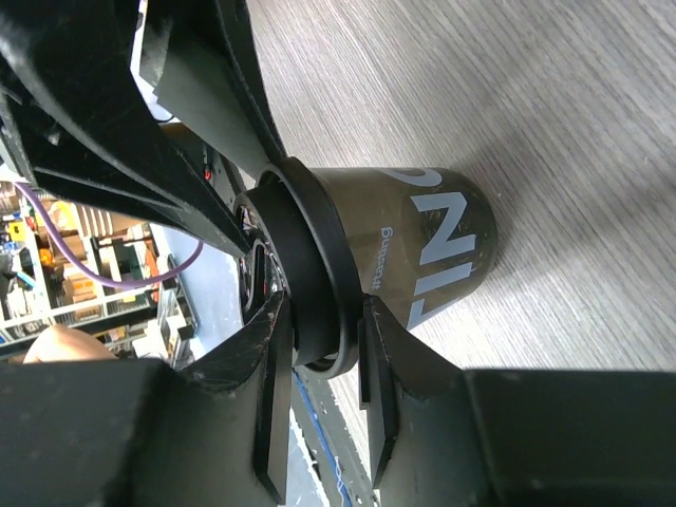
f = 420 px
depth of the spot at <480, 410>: 0.037 m.
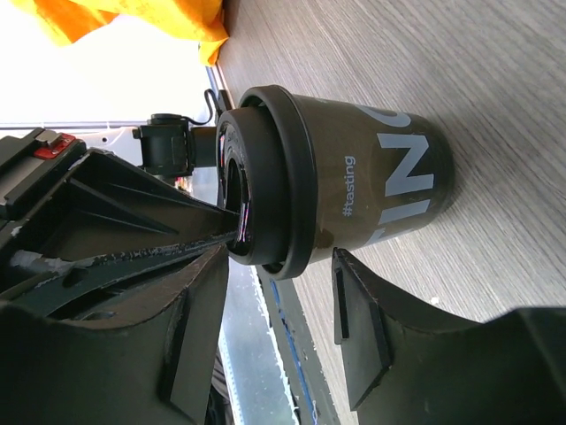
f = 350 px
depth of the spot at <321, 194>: 0.137 m.
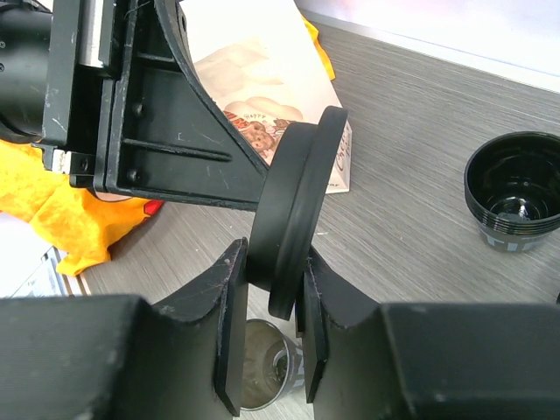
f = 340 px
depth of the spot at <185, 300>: 0.082 m.
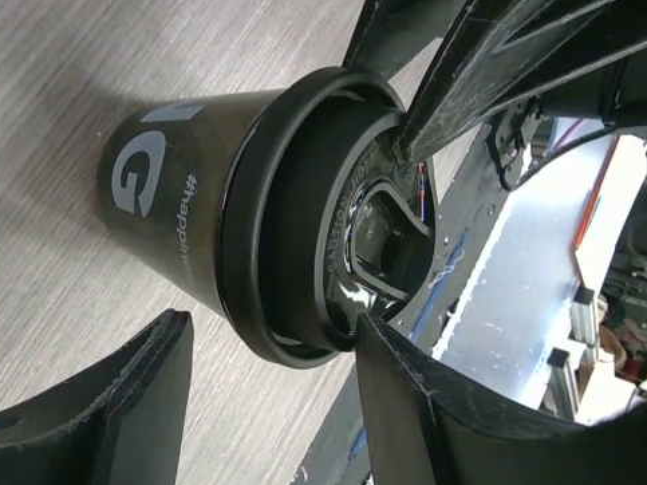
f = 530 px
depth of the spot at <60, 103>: 0.180 m.
